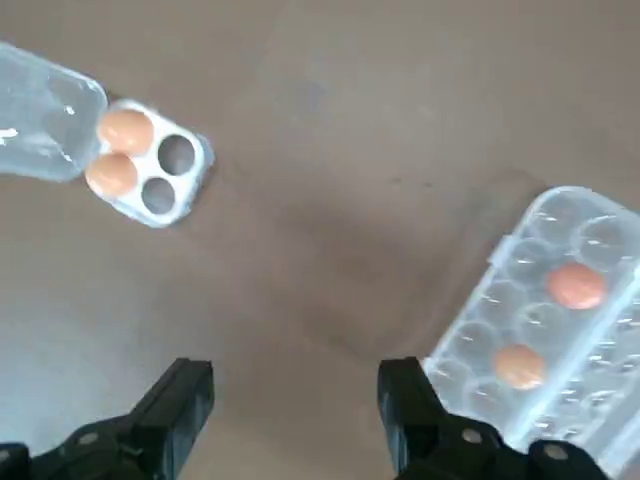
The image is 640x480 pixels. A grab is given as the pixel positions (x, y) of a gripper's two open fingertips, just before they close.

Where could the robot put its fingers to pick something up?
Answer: [[547, 311], [592, 254]]

